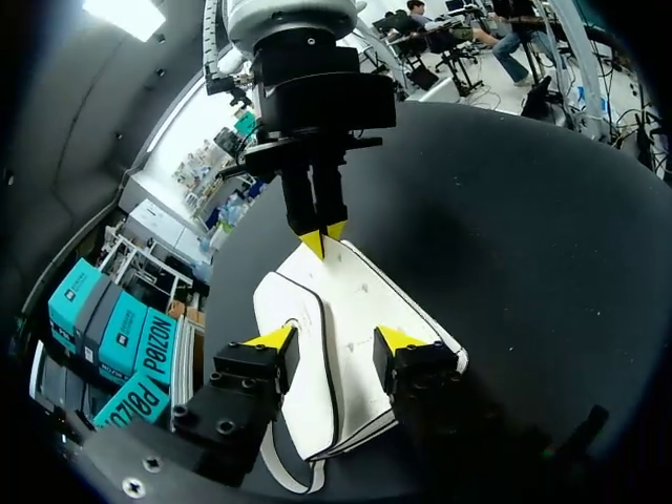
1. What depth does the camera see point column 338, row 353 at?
14.6 centimetres
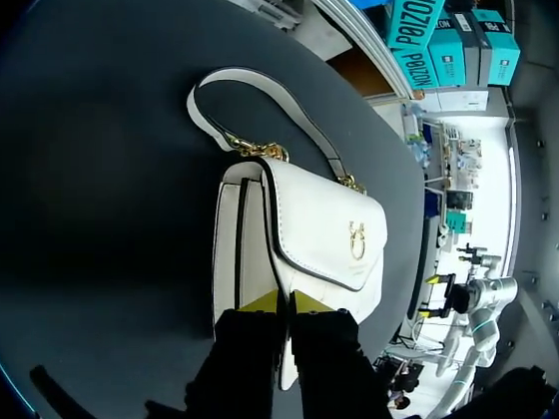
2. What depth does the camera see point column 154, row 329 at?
11.1 centimetres
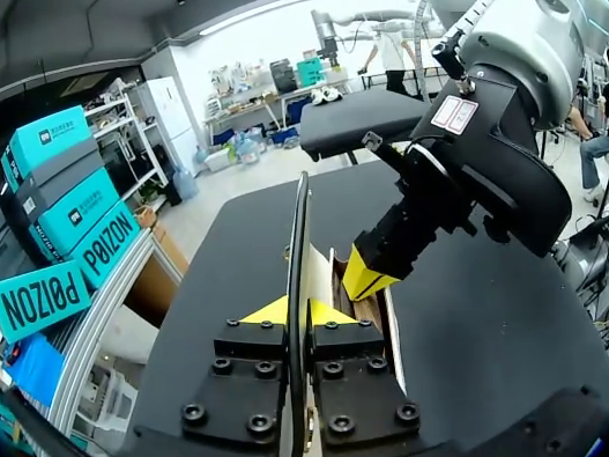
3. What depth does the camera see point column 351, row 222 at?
49.2 centimetres
